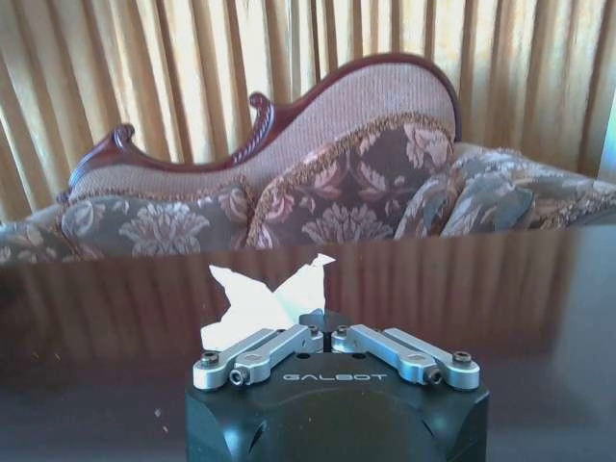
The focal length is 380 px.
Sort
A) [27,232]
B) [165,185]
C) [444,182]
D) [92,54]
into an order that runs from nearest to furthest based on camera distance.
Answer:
[444,182] < [27,232] < [165,185] < [92,54]

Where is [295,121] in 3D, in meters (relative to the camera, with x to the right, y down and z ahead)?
(-0.032, -0.452, 1.522)

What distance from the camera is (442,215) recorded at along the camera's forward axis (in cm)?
96.9

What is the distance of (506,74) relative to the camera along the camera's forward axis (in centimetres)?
199.2

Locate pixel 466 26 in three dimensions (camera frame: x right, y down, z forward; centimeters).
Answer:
(82.8, -105.7, 190.3)

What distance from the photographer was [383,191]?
1298 millimetres

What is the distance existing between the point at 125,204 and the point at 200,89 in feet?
2.895

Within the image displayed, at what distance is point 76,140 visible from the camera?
2081 millimetres

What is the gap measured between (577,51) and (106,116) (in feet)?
8.271

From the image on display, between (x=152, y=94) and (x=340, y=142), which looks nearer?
(x=340, y=142)

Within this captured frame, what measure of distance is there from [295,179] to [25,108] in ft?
5.497

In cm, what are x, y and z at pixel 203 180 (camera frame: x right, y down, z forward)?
(-40.5, -21.4, 152.1)

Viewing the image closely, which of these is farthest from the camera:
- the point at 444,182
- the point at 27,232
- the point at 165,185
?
the point at 165,185

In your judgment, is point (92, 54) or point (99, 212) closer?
point (99, 212)

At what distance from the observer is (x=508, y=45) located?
1.953 m

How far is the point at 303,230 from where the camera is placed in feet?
4.281

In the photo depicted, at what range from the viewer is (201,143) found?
206.1 centimetres

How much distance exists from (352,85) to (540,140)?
51.83 inches

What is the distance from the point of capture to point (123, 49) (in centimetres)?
190.1

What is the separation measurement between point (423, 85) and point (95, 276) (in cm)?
139.5

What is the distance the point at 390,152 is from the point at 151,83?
1.393 m

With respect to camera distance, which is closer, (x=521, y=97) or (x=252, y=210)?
(x=252, y=210)

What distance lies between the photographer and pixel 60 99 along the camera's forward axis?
6.545 ft
